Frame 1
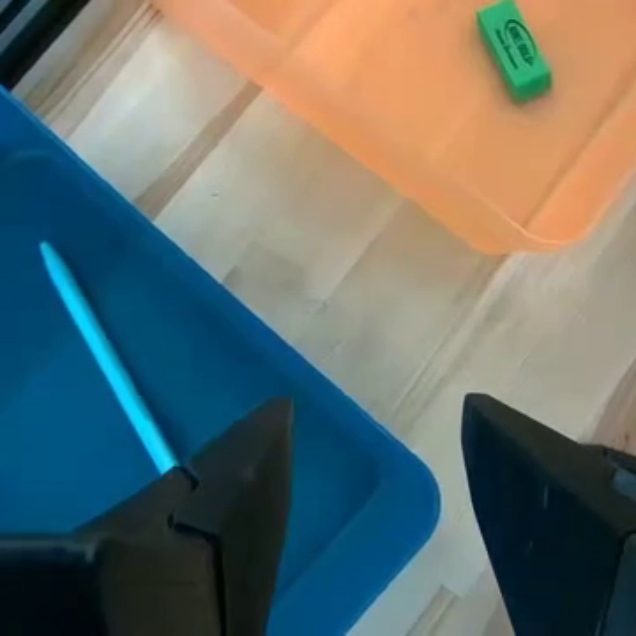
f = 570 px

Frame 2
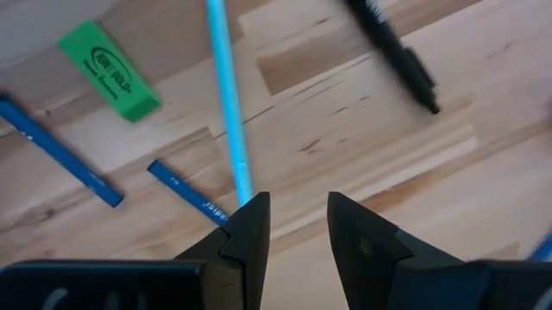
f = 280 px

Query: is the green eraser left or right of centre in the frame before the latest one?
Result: Right
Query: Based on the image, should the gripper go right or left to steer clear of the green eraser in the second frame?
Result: Right
